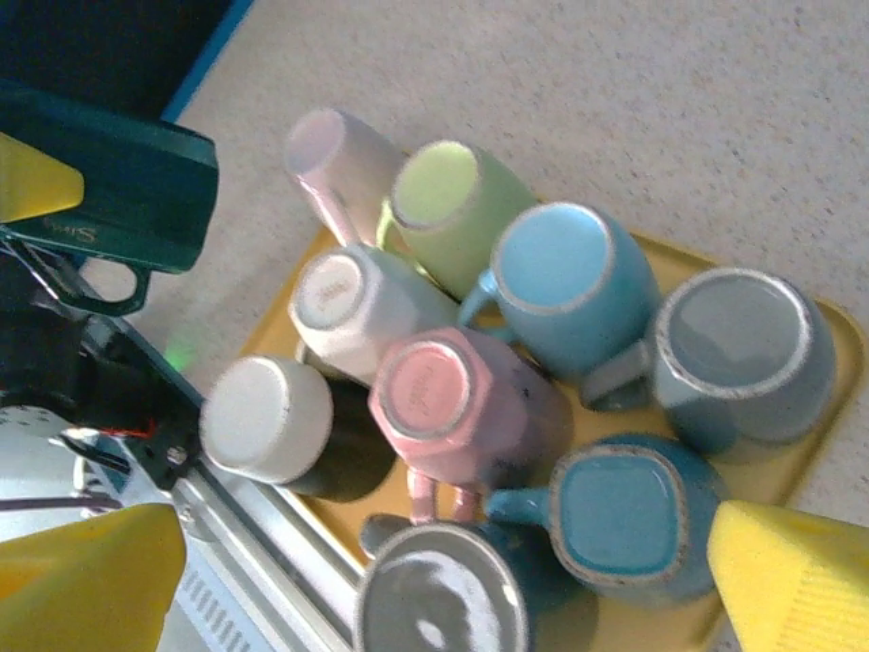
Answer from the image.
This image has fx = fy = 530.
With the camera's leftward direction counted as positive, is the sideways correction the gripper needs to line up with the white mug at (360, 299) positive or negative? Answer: Positive
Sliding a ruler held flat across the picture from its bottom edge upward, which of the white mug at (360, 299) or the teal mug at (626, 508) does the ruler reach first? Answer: The teal mug
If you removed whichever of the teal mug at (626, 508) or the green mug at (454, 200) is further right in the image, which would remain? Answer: The green mug
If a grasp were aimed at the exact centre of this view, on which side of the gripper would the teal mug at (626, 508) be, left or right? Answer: Right
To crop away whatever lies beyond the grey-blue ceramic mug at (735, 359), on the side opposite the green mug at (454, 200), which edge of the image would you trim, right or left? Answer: Right
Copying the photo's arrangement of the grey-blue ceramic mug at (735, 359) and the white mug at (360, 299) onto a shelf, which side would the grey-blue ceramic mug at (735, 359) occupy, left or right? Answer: Right
